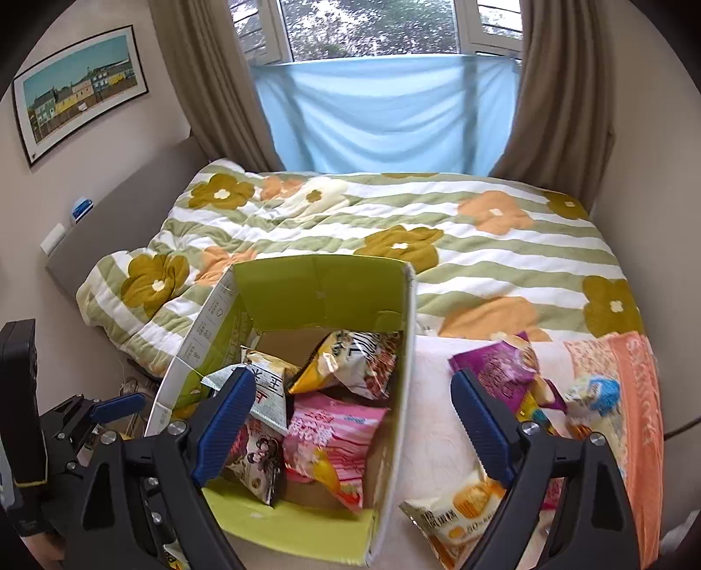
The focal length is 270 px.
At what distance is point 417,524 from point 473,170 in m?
1.50

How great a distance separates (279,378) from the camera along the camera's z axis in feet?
0.90

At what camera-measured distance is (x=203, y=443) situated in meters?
0.07

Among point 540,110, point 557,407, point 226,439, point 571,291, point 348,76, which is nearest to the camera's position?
point 226,439

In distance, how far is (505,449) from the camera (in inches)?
2.51

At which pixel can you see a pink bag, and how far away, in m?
(333, 434), 0.222 m

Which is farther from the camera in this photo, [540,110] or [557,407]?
[540,110]

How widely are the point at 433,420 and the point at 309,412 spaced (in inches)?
5.79

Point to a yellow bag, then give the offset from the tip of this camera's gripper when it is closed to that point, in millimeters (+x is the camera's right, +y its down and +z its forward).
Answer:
[351,364], offset (-1, 29, 139)

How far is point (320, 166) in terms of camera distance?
1.40m

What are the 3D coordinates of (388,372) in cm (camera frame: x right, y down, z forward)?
(3.9, 7.6, 27.4)

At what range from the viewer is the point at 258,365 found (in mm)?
275

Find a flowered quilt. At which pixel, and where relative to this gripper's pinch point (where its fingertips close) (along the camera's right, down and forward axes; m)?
[394, 228], offset (0.139, -0.265, 0.708)

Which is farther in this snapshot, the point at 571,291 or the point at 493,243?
the point at 493,243

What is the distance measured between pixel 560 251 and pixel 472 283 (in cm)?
39.0

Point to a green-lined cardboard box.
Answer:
(320, 285)

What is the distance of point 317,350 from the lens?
0.31 m

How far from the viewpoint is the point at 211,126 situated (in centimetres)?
107.8

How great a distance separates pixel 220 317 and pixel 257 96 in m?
1.31

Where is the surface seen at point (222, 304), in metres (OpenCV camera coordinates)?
(-0.172, 0.006, 0.330)

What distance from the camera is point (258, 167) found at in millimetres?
1295

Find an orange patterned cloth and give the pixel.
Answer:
[631, 395]
